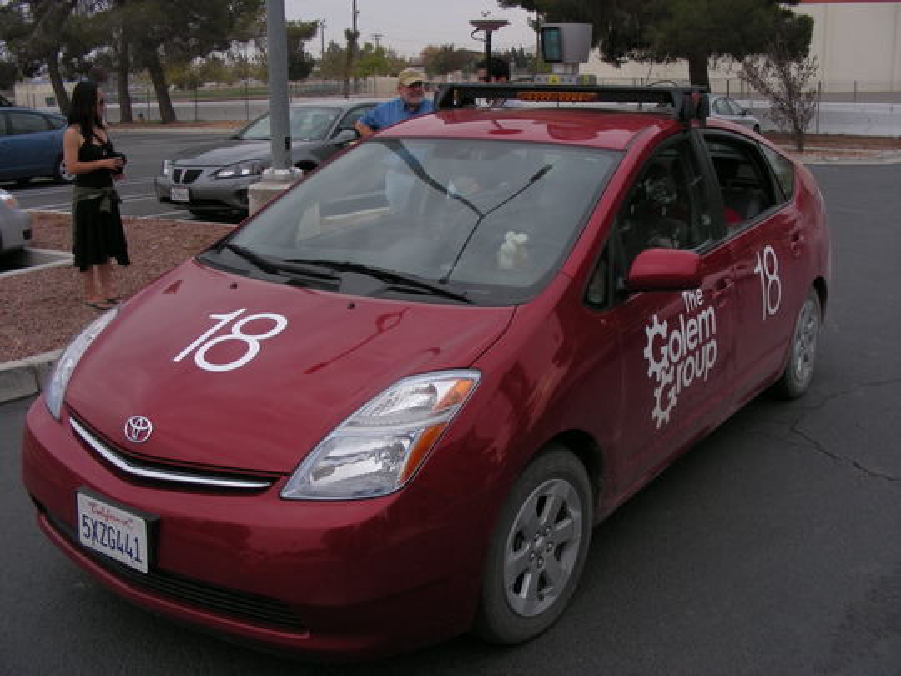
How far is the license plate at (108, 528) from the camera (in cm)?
269.2
